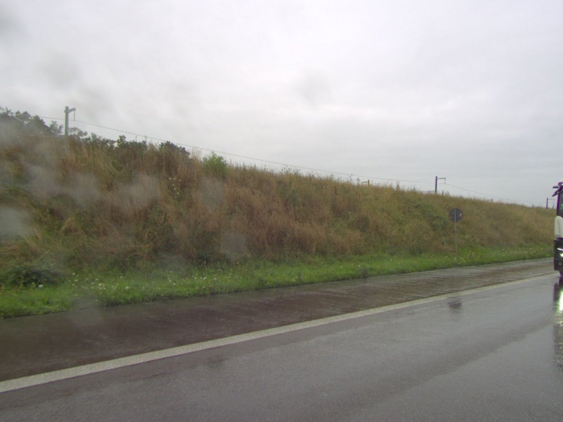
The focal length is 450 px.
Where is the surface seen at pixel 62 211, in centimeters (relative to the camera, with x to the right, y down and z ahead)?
(-657, -1, 1289)

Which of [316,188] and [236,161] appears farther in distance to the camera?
[316,188]

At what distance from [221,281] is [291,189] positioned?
10404 mm

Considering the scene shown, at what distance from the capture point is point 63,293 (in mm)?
8625

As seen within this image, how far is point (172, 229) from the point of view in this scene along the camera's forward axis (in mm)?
13819

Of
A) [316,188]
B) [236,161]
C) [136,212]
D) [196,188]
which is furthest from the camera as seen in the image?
[316,188]

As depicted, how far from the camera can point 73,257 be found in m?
11.3

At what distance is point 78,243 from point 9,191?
3.10m

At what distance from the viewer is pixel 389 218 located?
86.3 ft

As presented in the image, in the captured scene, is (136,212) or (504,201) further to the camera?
(504,201)

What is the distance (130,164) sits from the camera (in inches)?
613

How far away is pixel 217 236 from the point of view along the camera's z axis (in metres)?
14.7

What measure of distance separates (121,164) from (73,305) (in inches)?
407

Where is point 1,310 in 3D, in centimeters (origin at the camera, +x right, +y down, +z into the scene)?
(-481, 165, 719)

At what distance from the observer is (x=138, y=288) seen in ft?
30.5

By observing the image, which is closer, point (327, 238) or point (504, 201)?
point (327, 238)

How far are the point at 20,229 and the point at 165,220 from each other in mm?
4003

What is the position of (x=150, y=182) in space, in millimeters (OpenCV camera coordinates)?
(-4747, -995, 15803)

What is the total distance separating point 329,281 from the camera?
532 inches

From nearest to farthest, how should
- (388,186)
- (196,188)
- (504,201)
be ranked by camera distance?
1. (196,188)
2. (388,186)
3. (504,201)

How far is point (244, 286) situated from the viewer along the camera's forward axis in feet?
36.2

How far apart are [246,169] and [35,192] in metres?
11.4

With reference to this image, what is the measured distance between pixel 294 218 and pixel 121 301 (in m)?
11.2
